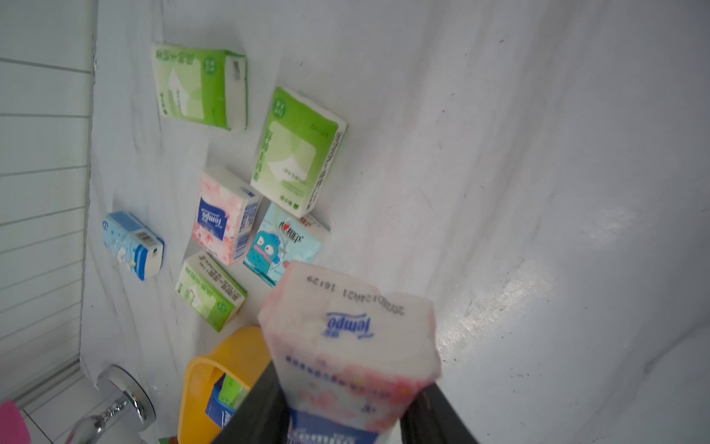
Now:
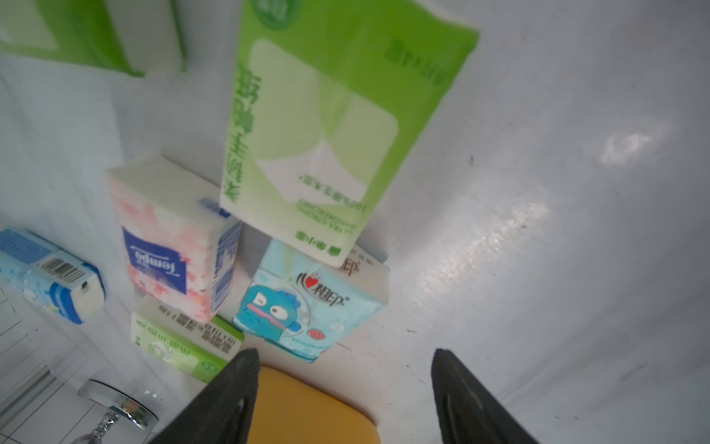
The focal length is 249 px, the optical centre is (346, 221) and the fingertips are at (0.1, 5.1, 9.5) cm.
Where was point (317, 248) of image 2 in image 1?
[288, 205]
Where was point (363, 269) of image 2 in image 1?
[314, 226]
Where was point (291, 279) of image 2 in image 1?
[277, 226]
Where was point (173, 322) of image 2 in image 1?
[206, 274]
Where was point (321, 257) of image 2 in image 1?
[290, 210]
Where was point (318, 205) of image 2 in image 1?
[289, 182]
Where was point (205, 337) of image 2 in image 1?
[223, 287]
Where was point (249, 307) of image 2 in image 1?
[254, 247]
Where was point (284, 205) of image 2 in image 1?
[276, 182]
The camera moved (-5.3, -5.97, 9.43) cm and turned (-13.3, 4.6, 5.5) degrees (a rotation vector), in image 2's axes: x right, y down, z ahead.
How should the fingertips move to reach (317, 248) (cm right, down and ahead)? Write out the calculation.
Same point in image 1: (288, 205)
Lens distortion: small
Corrected for the turn = (288, 205) rotated by (13.3, -4.6, -5.5) degrees = (259, 151)
Shift in y = 151 − 248 = -97 px
Pixels from centre = 151 − 221 = -70 px
Depth = (focal length × move down − pixels from centre × move ahead) ÷ shift = (249 × (-5.97) − (-70) × 9.43) ÷ (-97) = (-1486.53 − (-660.1)) ÷ (-97) = -826.43 ÷ (-97) = 8.5 cm
Right of the camera = (x − centre x) × depth ÷ focal length = (317 − 346) × 8.5 ÷ 249 = -1.0 cm
Down from the camera = (y − centre y) × depth ÷ focal length = (248 − 221) × 8.5 ÷ 249 = 0.9 cm
From the fingertips = (right, down, depth) − fingertips = (-1.0, 0.9, 8.5) − (0.1, 5.1, 9.5) = (-1.1, -4.2, -1.0) cm
Between the fingers? no
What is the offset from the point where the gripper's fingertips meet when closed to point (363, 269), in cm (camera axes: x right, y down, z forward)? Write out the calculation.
Same point in image 1: (314, 226)
Lens distortion: small
Corrected for the turn = (314, 226) rotated by (13.3, -4.6, -5.5) degrees = (290, 171)
Shift in y = 171 − 269 = -98 px
Pixels from centre = 171 − 221 = -50 px
Depth = (focal length × move down − pixels from centre × move ahead) ÷ shift = (249 × (-5.97) − (-50) × 9.43) ÷ (-98) = (-1486.53 − (-471.5)) ÷ (-98) = -1015.03 ÷ (-98) = 10.4 cm
Right of the camera = (x − centre x) × depth ÷ focal length = (363 − 346) × 10.4 ÷ 249 = 0.7 cm
Down from the camera = (y − centre y) × depth ÷ focal length = (269 − 221) × 10.4 ÷ 249 = 2.0 cm
From the fingertips = (right, down, depth) − fingertips = (0.7, 2.0, 10.4) − (0.1, 5.1, 9.5) = (0.6, -3.1, 0.9) cm
Between the fingers? no
